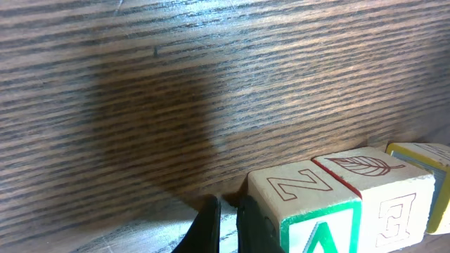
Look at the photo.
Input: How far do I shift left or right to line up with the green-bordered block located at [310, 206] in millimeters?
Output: The arm's lateral step to align the jaws with the green-bordered block located at [310, 206] is 28 millimetres right.
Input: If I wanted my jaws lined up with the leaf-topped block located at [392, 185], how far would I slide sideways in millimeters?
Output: The lateral shift required before the jaws line up with the leaf-topped block located at [392, 185] is 57 millimetres right.
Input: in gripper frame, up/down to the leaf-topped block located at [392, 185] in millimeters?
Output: From the hand camera's perspective, the leaf-topped block located at [392, 185] is offset from the gripper centerline by 21 millimetres up.
